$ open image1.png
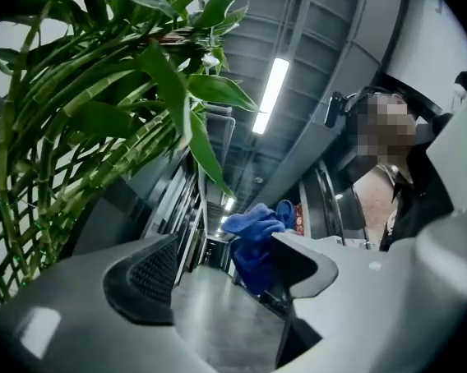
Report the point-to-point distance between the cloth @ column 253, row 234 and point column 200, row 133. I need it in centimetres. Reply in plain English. A straight line from the cloth @ column 253, row 234 to point column 200, row 133 would be 17.0 cm long.
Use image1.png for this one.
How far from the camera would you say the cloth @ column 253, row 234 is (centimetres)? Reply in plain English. Seen from the camera, the cloth @ column 253, row 234 lies at a depth of 14.1 cm.
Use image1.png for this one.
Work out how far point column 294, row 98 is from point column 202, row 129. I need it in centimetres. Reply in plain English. Going straight from point column 294, row 98 to point column 202, row 129 covers 219.4 cm.
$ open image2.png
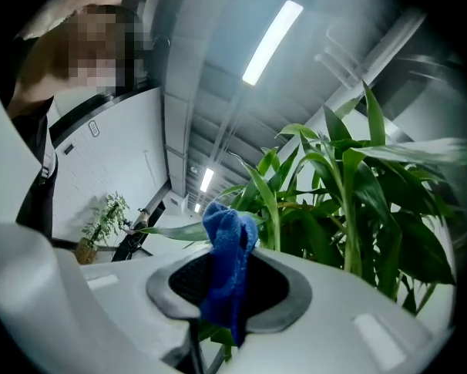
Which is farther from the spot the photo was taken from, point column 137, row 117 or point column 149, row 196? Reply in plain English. Comparing point column 137, row 117 with point column 149, row 196, the object at greater depth is point column 149, row 196.
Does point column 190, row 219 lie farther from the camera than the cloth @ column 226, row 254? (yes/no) yes
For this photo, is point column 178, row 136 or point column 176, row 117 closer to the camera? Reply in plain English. In this photo, of point column 178, row 136 and point column 176, row 117, the one closer to the camera is point column 176, row 117.
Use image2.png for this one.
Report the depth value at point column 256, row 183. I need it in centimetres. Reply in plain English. Relative to the camera, point column 256, row 183 sits at a depth of 22.2 cm.
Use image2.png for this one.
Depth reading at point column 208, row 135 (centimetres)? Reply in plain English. From the lens, point column 208, row 135 is about 235.7 cm away.
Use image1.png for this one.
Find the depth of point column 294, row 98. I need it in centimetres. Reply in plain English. From the lens, point column 294, row 98 is about 161.7 cm away.
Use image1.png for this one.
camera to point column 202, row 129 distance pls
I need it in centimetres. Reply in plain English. The picture puts point column 202, row 129 at a depth of 18.8 cm.
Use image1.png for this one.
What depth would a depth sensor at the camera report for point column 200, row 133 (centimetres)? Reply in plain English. Judging by eye, point column 200, row 133 is 18.9 cm from the camera.
